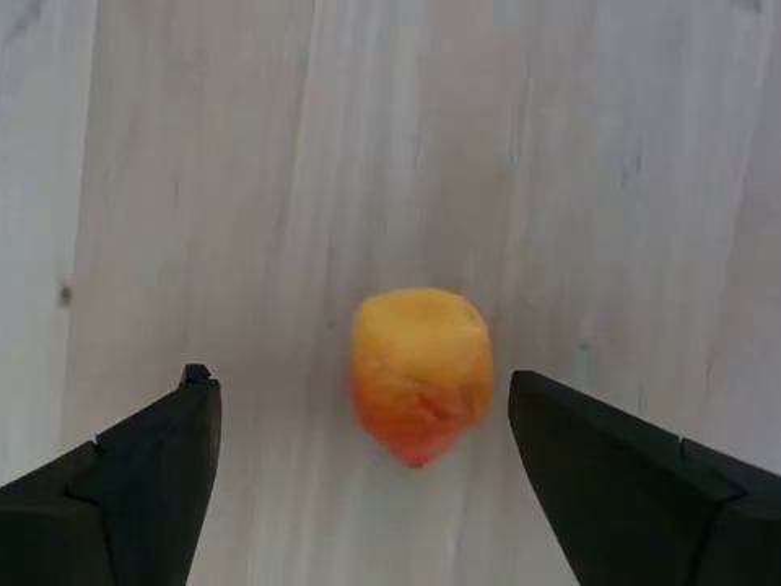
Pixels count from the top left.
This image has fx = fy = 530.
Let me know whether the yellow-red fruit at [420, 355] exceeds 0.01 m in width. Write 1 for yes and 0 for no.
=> 1
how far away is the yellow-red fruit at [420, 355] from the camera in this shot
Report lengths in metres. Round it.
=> 0.09 m.
